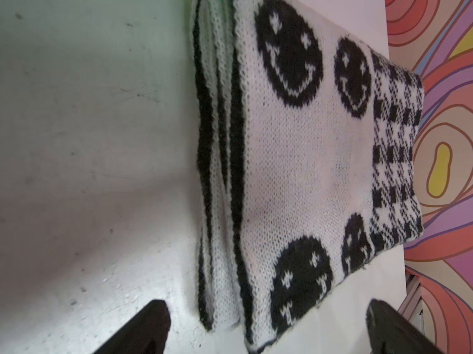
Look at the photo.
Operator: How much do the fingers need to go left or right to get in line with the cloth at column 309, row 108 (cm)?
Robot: right 3.0
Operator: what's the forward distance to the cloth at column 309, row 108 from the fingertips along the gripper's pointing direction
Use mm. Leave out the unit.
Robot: 100
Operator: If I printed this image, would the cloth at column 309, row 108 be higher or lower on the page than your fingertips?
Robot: higher
